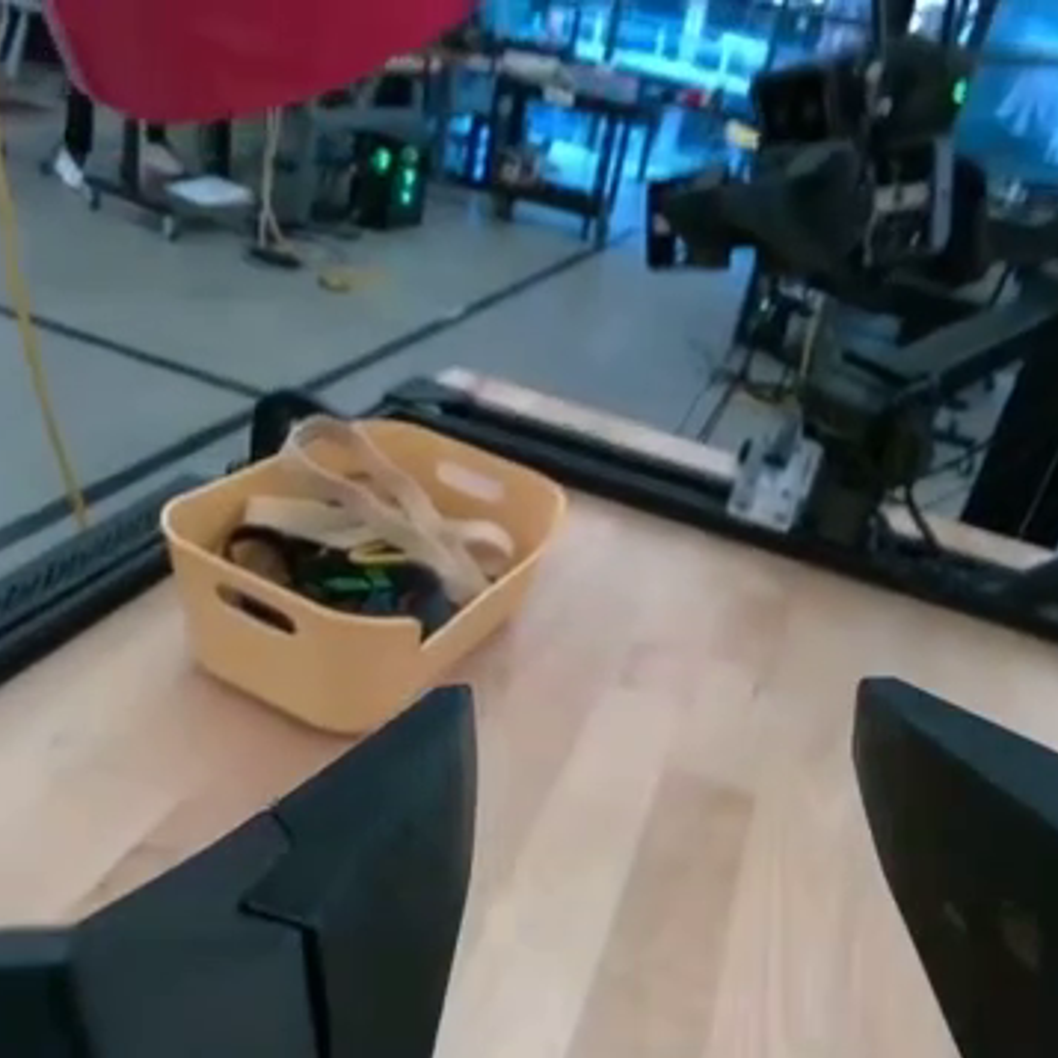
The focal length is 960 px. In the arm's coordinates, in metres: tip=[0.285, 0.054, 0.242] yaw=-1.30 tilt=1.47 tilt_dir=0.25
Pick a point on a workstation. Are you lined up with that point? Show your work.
Workstation: at (34, 846)
Spot straight below the gripper: below the image
Error right in the image ≈ -0.169 m
Error up in the image ≈ 0.184 m
Image right, in the arm's axes = (cos(yaw), sin(yaw)) = (cos(-1.30), sin(-1.30)) = (0.267, -0.964)
Image up, in the arm's axes = (-sin(yaw), cos(yaw)) = (0.964, 0.267)
Move = error right · image right + error up · image up = -0.169 · (0.267, -0.964) + 0.184 · (0.964, 0.267) = (0.132, 0.212) m
Goal = tip + move = (0.285, 0.054) + (0.132, 0.212) = (0.417, 0.266) m
Length of the move = √(0.132² + 0.212²) = 0.250 m
Lined up (within 0.02 m)? 0.250 ≥ 0.02, so no
